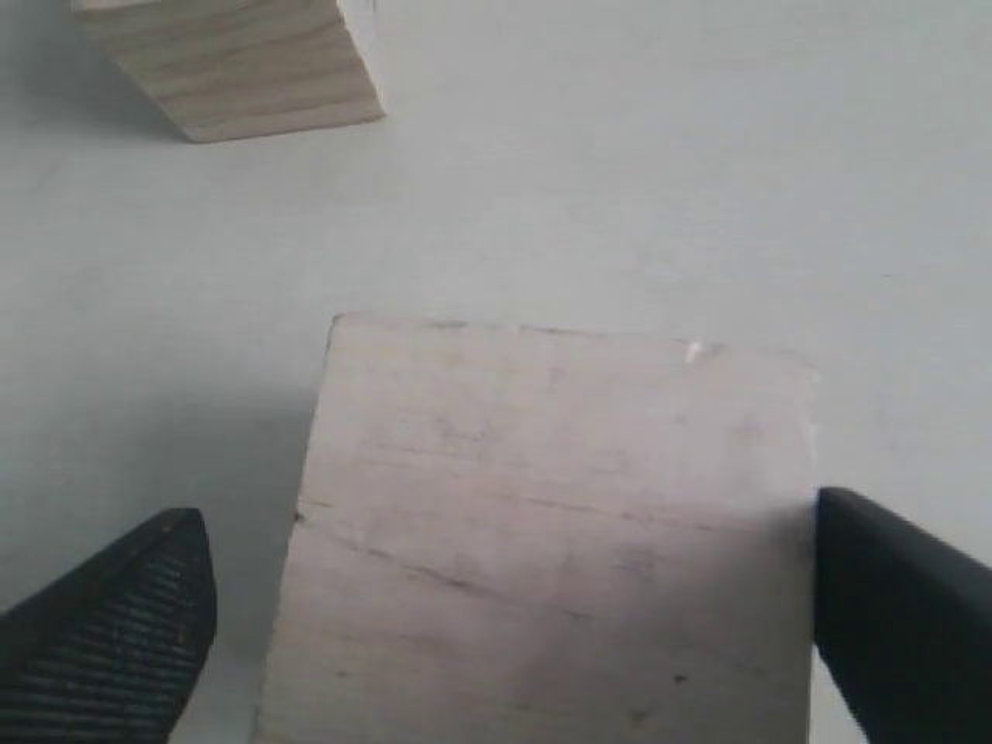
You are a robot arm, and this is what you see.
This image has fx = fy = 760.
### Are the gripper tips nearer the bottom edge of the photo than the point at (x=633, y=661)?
No

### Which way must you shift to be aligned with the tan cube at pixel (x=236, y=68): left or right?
Left

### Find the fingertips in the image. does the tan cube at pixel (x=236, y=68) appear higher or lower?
Higher

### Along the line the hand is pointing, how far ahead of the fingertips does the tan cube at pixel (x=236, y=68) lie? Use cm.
About 11.2 centimetres

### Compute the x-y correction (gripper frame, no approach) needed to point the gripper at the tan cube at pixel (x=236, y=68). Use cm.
Left by 6.7 centimetres, up by 7.0 centimetres

